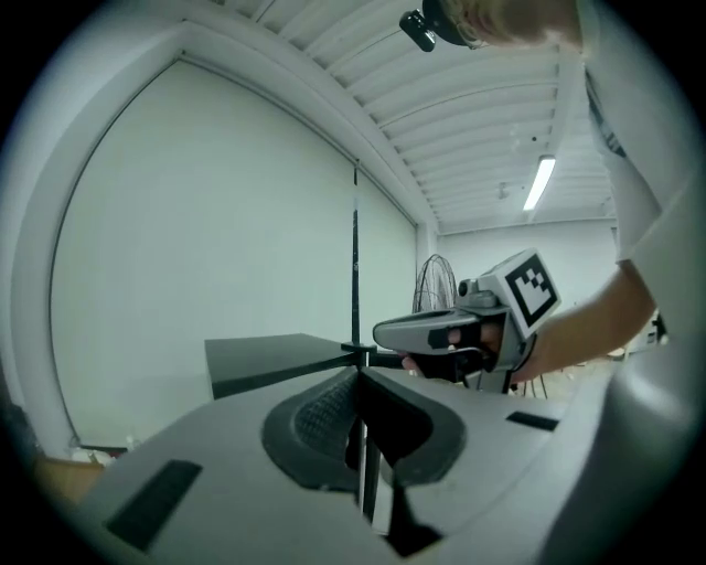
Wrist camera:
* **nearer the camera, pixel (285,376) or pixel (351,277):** pixel (285,376)
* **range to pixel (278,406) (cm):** 6
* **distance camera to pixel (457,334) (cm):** 14
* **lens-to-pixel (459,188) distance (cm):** 214
